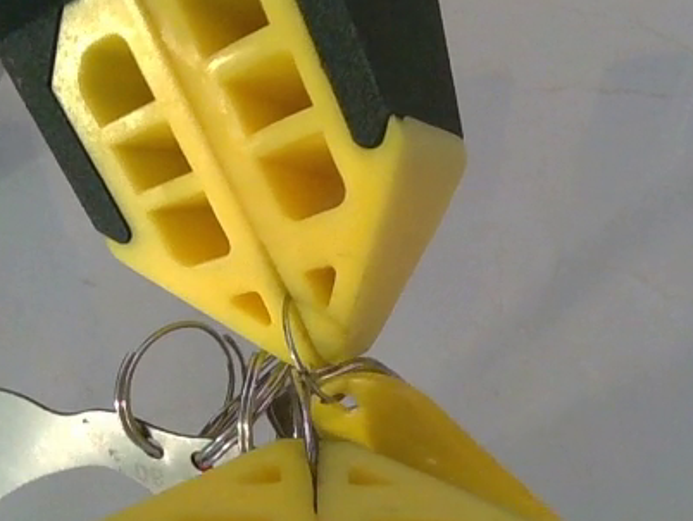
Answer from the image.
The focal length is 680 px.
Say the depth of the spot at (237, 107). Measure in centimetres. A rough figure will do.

The spot at (237, 107) sits about 9 cm away.

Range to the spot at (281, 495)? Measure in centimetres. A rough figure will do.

About 8 cm from the camera.

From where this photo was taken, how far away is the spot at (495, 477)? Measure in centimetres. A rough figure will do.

Approximately 9 cm.

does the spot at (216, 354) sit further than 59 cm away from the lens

Nope.

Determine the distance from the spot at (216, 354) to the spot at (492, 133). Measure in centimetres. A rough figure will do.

roughly 24 cm

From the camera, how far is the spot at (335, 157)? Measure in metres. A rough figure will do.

0.09 m or so.

